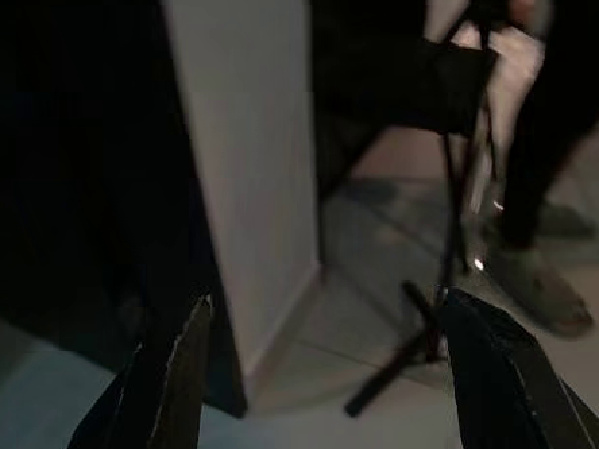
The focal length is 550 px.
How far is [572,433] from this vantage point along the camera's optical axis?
7.1 centimetres

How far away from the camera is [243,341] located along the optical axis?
90.1 centimetres

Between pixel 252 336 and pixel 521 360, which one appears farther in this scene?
pixel 252 336

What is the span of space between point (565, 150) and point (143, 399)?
3.499 ft

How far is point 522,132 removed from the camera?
101.7 cm

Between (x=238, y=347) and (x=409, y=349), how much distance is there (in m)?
0.327

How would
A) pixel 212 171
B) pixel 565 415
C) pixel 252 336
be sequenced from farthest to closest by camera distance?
pixel 252 336 → pixel 212 171 → pixel 565 415

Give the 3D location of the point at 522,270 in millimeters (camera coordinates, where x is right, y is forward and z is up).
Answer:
(460, 1150, -96)

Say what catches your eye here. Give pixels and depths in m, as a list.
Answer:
- black tripod stand [390,372]: 0.995 m

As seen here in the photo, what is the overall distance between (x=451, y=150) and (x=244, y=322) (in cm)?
50.8

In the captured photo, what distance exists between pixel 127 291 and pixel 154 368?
82.8 centimetres

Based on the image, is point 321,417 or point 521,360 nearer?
point 521,360

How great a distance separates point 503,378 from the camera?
0.082 m

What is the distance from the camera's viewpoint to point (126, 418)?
0.072 m

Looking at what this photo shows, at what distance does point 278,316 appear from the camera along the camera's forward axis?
39.71 inches

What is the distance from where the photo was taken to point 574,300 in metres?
1.104

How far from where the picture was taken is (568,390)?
0.076 m

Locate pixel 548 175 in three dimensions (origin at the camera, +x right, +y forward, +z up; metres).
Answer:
(0.462, 1.044, 0.089)
